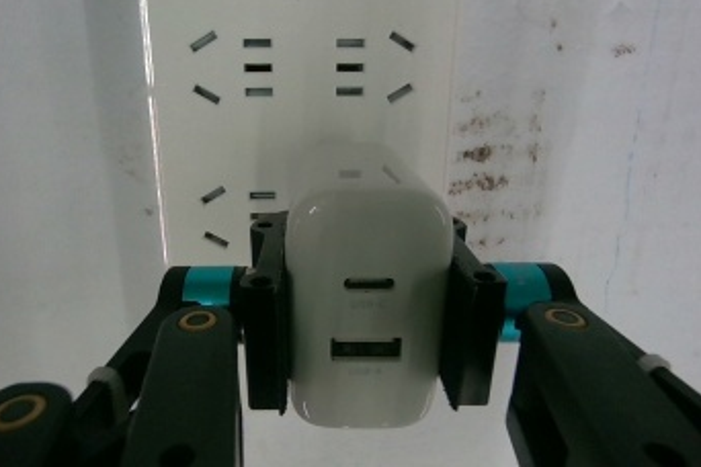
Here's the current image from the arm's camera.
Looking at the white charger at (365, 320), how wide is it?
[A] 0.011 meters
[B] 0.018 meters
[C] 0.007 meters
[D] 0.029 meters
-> D
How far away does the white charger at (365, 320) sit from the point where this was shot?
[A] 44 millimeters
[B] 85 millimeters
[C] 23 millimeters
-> B
